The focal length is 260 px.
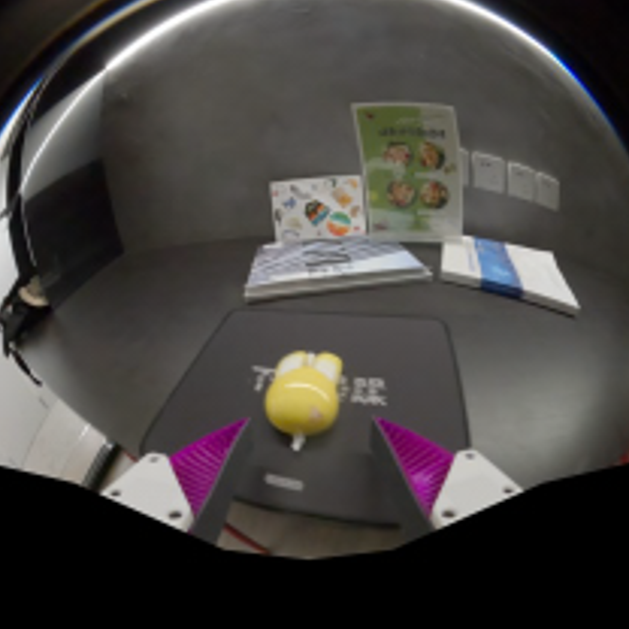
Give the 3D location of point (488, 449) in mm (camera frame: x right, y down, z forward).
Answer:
(153, 116, 169)

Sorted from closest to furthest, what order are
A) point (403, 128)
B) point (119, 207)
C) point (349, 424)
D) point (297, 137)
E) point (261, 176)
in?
point (349, 424) < point (403, 128) < point (297, 137) < point (261, 176) < point (119, 207)

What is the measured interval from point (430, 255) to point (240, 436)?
502 mm

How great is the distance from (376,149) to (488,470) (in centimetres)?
54.6

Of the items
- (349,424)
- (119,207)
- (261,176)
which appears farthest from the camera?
(119,207)

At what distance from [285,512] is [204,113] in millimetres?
825

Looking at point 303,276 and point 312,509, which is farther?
point 303,276

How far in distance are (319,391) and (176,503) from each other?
0.478 ft

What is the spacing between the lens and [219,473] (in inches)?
3.51

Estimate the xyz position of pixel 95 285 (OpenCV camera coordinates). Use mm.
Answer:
(-664, -92, 588)

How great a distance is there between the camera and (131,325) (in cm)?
38.0

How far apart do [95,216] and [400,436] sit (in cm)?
116.3

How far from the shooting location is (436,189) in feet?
1.51

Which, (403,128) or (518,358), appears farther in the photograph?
(403,128)

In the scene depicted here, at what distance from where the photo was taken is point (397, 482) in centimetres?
9.0

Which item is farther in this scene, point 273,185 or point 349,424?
point 273,185

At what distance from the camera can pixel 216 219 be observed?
685 mm

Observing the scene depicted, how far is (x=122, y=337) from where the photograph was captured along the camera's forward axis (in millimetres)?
352

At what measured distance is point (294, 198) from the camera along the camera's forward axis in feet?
1.88

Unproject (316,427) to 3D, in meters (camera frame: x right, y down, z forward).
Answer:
(0.001, 0.087, 0.192)

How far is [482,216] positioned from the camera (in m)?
0.52

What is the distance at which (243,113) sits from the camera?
1.642 feet

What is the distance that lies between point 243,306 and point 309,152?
41.2 cm
